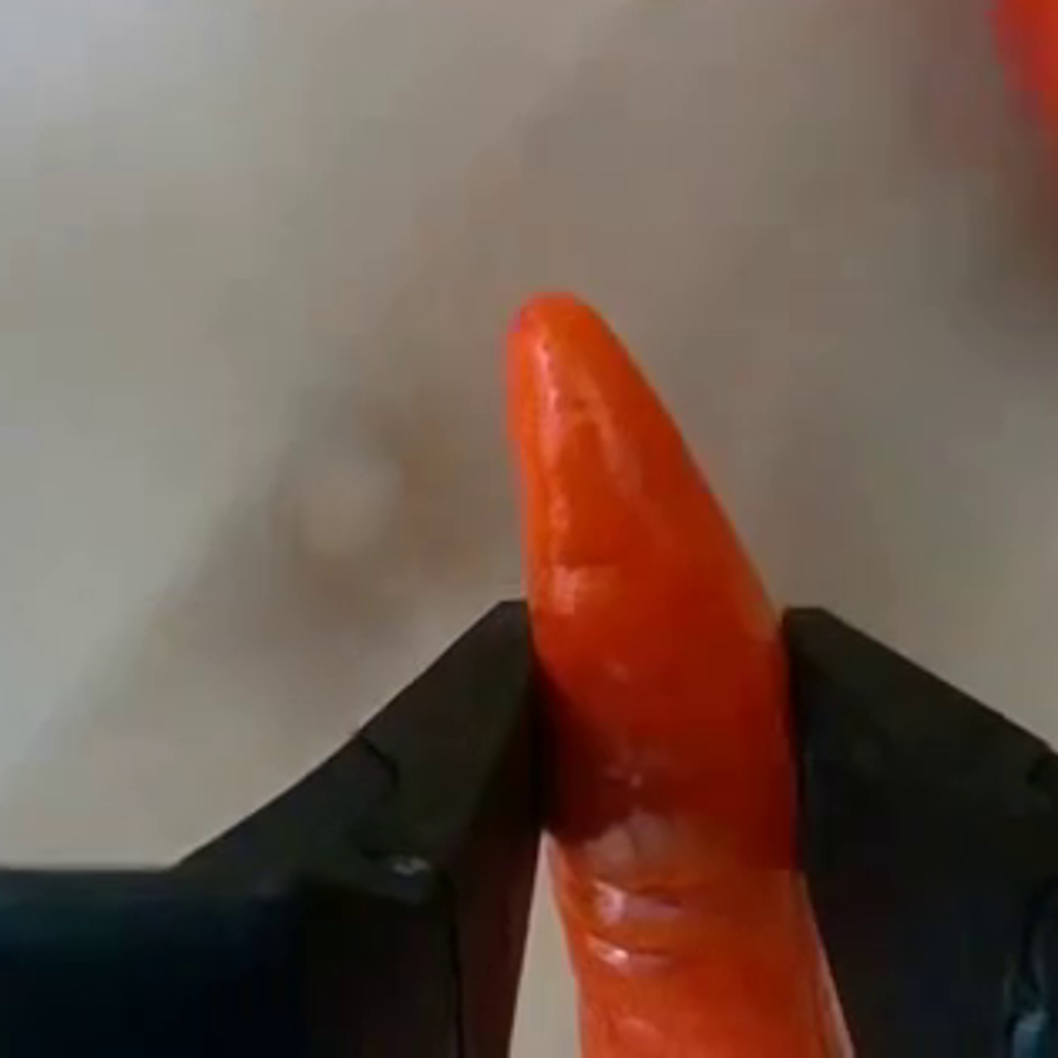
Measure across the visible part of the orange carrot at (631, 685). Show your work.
True size: about 2.1 cm
Endpoints: (546, 699), (784, 661)
Size in the image = sqrt((784 - 546)^2 + (699 - 661)^2) = 241 px
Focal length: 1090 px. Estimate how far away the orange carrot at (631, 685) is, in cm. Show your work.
Depth = focal length * true size / size in the image = 1090 * 2.1 / 241 = 9.5 cm
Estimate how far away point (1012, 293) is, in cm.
12.3
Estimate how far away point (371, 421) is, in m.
0.12
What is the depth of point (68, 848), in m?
0.14
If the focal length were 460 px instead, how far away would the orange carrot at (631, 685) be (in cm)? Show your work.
Depth = focal length * true size / size in the image = 460 * 2.1 / 241 = 4.0 cm
